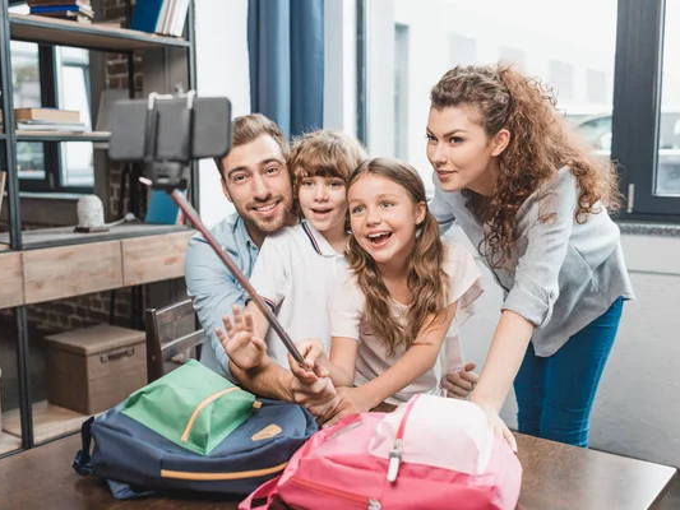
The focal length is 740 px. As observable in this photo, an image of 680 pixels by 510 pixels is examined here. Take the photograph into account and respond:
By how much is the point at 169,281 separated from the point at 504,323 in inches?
88.4

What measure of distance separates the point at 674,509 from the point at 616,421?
1.34 feet

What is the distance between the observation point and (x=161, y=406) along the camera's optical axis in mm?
1037

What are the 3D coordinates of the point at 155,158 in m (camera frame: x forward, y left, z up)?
(0.67, 0.17, 0.09)

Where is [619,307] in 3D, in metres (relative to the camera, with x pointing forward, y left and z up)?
(1.90, -0.72, -0.14)

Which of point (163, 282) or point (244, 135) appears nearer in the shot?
point (244, 135)

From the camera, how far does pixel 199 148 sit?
671 millimetres

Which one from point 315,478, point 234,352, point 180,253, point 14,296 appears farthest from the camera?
point 180,253

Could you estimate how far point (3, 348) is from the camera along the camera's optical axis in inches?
171

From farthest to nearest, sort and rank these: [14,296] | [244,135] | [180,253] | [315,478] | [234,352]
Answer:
[180,253]
[14,296]
[244,135]
[234,352]
[315,478]

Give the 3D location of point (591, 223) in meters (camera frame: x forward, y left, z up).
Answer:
(1.76, -0.60, 0.07)

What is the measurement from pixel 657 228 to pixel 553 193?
127 cm

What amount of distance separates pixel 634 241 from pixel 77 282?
202 cm

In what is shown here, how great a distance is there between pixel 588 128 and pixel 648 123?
259 millimetres

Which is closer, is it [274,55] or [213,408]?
[213,408]

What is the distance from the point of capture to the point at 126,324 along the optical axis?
148 inches

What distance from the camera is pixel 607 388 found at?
8.90ft

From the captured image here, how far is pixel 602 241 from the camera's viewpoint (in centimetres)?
179

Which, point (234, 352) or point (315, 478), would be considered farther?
point (234, 352)

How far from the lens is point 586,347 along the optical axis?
186 centimetres

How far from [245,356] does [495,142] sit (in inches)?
26.3

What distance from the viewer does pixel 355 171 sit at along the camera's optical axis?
1.51 metres

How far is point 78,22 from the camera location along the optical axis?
278 cm
